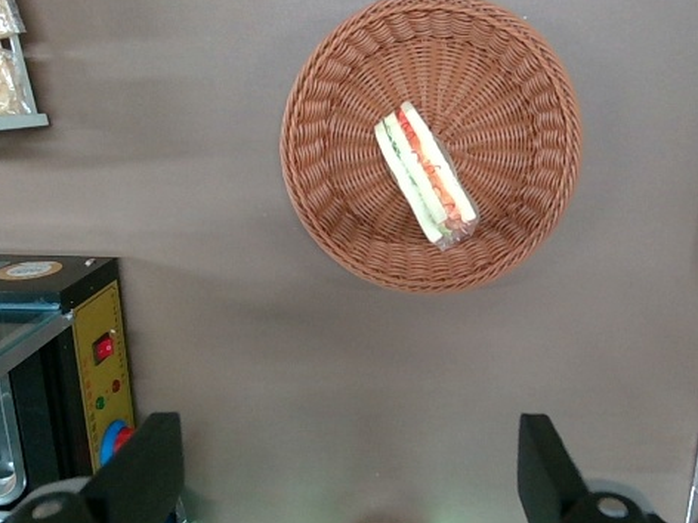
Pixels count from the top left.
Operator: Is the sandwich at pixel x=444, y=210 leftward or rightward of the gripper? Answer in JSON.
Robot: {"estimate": "right"}
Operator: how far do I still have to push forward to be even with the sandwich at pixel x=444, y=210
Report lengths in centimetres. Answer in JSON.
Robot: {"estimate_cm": 35.6}
